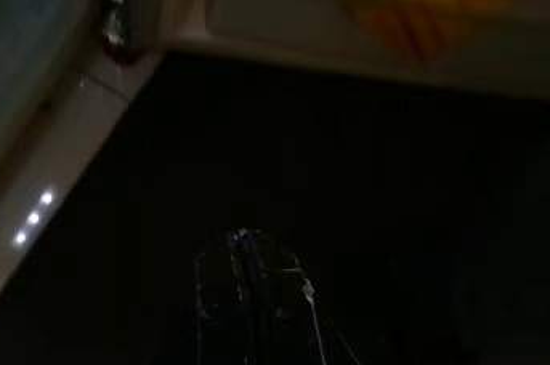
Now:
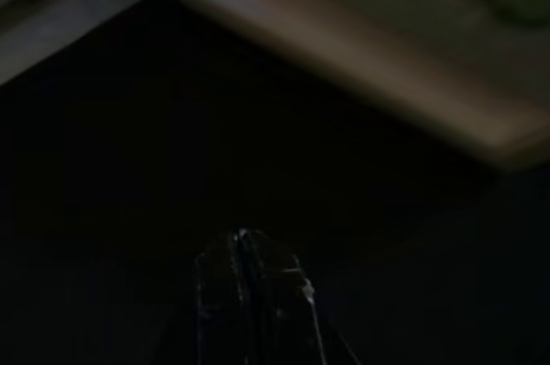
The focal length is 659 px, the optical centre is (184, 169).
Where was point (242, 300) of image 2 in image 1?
on the gripper
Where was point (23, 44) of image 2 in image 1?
[58, 156]
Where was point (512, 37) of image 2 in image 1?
out of view
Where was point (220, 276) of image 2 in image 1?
on the gripper
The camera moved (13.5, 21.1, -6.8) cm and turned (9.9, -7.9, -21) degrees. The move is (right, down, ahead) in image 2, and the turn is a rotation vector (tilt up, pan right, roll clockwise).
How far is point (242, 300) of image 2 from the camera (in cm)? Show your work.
In image 1: it moves with the camera, so can't triangulate
Estimated depth: about 8.7 cm
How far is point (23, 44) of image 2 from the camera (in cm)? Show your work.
In image 1: (58, 156)
Lens distortion: small
Without the rotation = (58, 156) rotated by (-9.9, 7.9, 21) degrees = (140, 240)
Shift in y = 240 - 44 = 196 px
Pixels from centre = 240 - 169 = 71 px
Depth = (focal length * move down - pixels from centre * move ahead) / shift = (659 * 21.1 - 71 * (-6.8)) / 196 = (13904.9 - (-482.8)) / 196 = 14387.7 / 196 = 73.4 cm
